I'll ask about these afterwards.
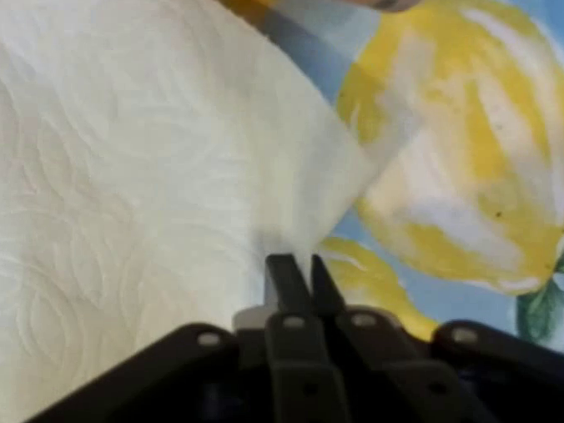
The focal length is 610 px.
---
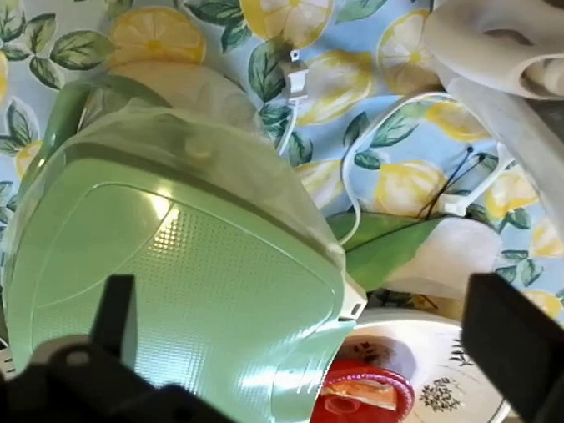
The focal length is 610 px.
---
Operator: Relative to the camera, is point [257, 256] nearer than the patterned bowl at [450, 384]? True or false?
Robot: true
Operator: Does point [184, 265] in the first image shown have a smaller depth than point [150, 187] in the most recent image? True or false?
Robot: true
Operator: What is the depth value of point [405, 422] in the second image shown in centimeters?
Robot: 81.6
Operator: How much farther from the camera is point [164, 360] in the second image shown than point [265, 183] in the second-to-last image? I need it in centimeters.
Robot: 18.9
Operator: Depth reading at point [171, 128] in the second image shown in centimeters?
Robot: 33.3
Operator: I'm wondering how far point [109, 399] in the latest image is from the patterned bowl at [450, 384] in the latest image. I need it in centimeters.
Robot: 73.7
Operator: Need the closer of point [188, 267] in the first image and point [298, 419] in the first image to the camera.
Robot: point [298, 419] in the first image
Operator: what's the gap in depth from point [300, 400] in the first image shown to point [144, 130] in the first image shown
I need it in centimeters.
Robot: 8.6
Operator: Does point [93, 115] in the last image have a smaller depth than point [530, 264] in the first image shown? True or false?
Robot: false
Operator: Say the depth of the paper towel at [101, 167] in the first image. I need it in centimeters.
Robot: 18.4
